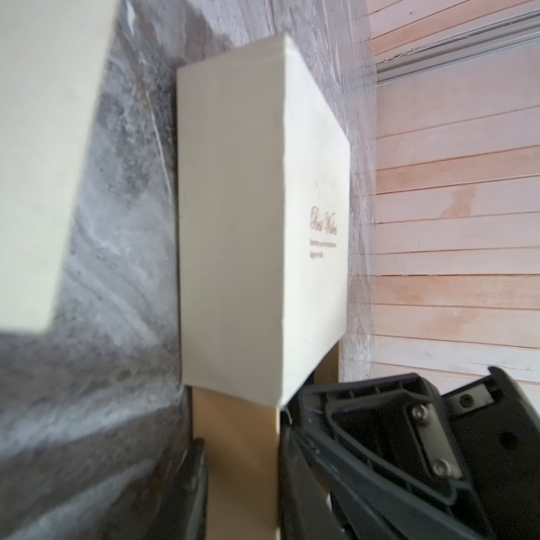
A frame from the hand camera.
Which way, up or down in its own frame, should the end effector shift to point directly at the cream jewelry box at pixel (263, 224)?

To aim directly at the cream jewelry box at pixel (263, 224), the end effector must shift, in its own frame, up.

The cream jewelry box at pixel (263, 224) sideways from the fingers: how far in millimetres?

Compared with the fingertips, the cream jewelry box at pixel (263, 224) sits off to the side by 5 mm to the right.

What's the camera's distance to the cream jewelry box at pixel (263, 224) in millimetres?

The depth of the cream jewelry box at pixel (263, 224) is 81 mm.

